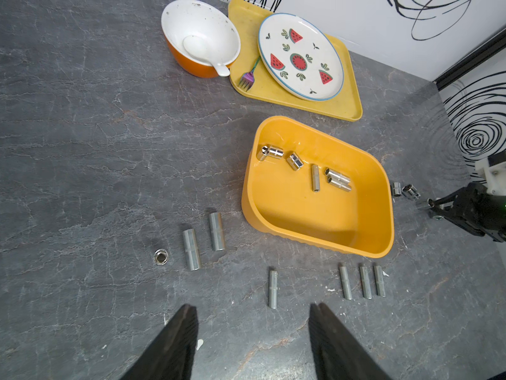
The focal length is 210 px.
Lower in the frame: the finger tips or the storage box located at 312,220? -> the finger tips
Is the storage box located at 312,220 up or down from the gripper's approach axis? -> down
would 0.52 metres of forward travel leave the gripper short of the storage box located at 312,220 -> no
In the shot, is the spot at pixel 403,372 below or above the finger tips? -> below
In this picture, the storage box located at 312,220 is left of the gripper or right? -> right
